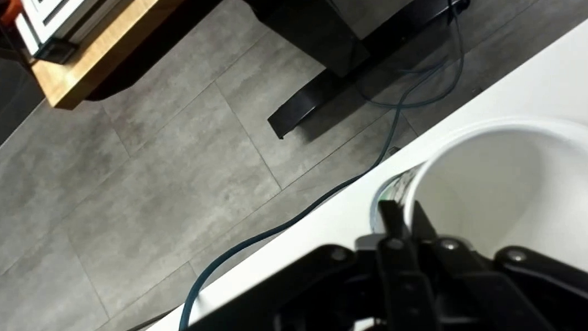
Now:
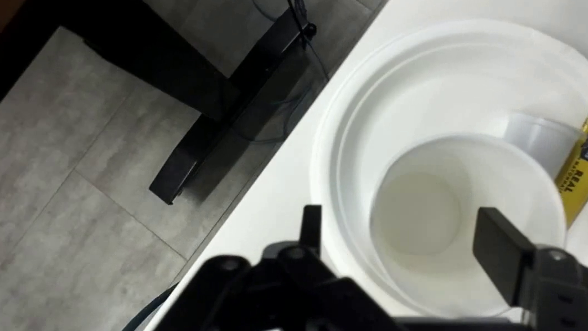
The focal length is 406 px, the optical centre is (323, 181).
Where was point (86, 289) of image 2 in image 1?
[199, 184]
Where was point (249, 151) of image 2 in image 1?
[364, 110]
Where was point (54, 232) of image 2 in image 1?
[187, 130]
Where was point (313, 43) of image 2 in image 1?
[460, 18]
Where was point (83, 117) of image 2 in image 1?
[231, 38]
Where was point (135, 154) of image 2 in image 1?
[264, 84]
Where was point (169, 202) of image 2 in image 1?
[280, 136]
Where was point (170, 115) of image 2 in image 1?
[303, 55]
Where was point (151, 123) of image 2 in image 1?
[285, 59]
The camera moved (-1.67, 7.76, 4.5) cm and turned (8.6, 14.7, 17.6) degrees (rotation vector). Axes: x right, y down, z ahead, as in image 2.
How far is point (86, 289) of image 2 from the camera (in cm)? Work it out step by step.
Match in image 1: (199, 184)
Lens distortion: small
Without the rotation = (199, 184) rotated by (-8.6, -14.7, -17.6) degrees = (88, 310)
Shift in y = 310 - 289 = 21 px
Pixels from centre = 310 - 181 = 129 px
Depth = (focal length * move down - pixels from centre * move ahead) / shift = (406 * 7.76 - 129 * 4.5) / 21 = (3150.56 - 580.5) / 21 = 2570.06 / 21 = 122.4 cm
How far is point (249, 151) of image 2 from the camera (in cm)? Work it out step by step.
Match in image 1: (364, 110)
Lens distortion: small
Without the rotation = (364, 110) rotated by (-8.6, -14.7, -17.6) degrees = (247, 178)
Shift in y = 178 - 151 = 27 px
Pixels from centre = 178 - 181 = -3 px
Depth = (focal length * move down - pixels from centre * move ahead) / shift = (406 * 7.76 - (-3) * 4.5) / 27 = (3150.56 - (-13.5)) / 27 = 3164.06 / 27 = 117.2 cm
